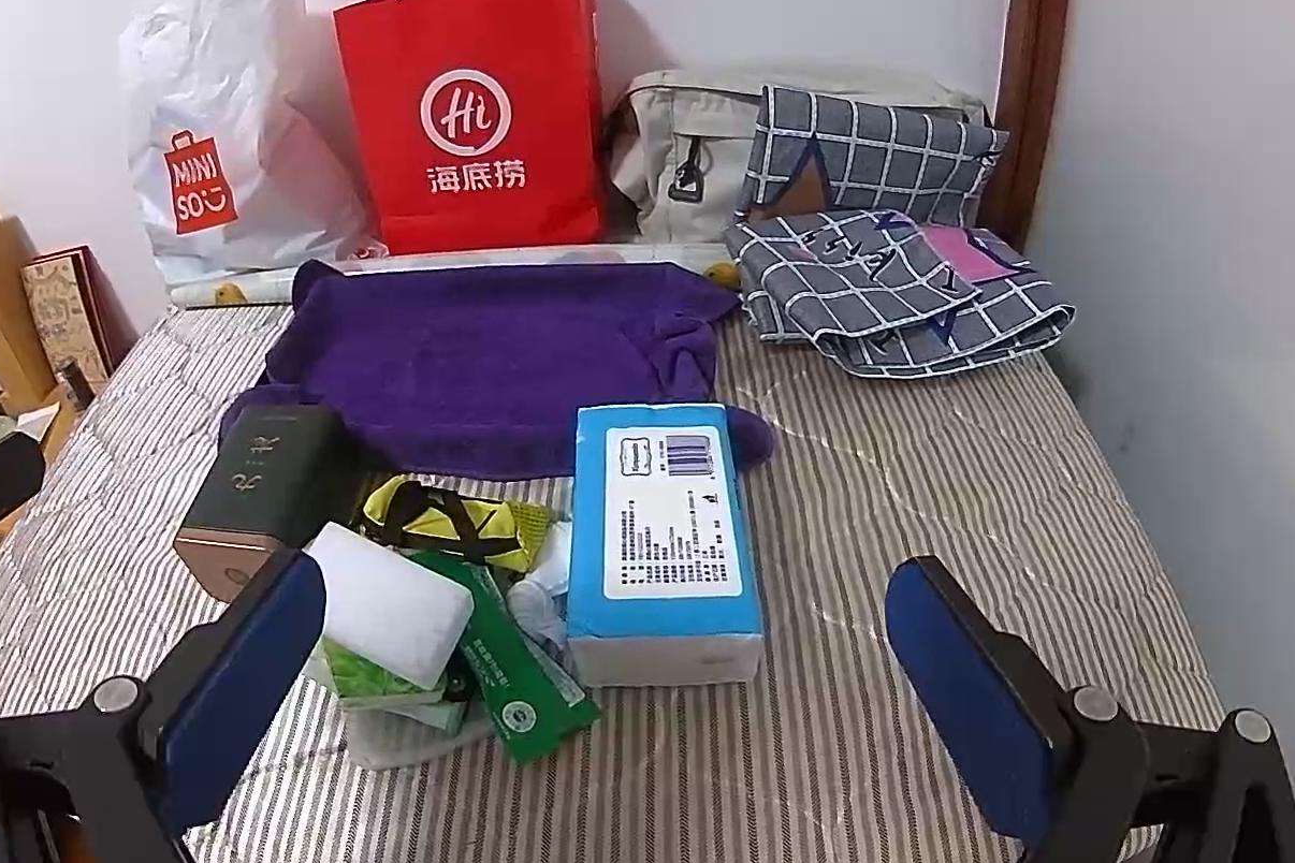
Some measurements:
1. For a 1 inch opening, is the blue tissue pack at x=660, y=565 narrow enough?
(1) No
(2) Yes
1
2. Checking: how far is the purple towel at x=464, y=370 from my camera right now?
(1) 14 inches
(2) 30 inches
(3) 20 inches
3
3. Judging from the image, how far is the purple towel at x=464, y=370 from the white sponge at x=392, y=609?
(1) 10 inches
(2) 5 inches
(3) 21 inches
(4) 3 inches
1
